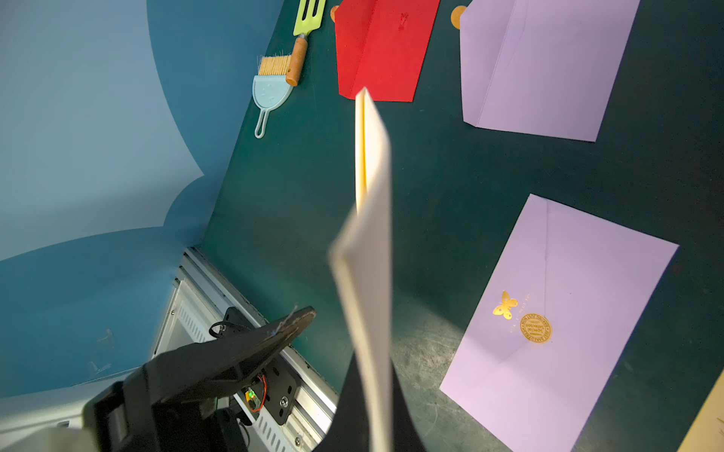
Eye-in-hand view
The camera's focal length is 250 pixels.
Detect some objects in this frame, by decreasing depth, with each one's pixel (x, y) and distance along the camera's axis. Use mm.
1. small brush: [270, 88]; 513 mm
2. green spatula: [297, 62]; 466 mm
3. red envelope: [381, 45]; 390 mm
4. purple envelope: [546, 67]; 274 mm
5. purple envelope: [592, 278]; 232 mm

